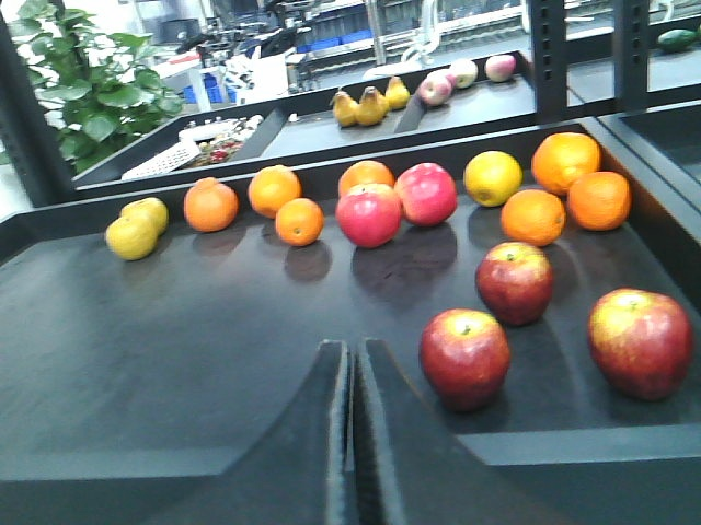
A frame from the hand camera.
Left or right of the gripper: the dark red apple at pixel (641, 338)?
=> right
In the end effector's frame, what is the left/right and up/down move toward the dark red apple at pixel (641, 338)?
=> 8.6 in right; 5.4 in down
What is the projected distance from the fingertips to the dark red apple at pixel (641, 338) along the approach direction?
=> 9.7 in
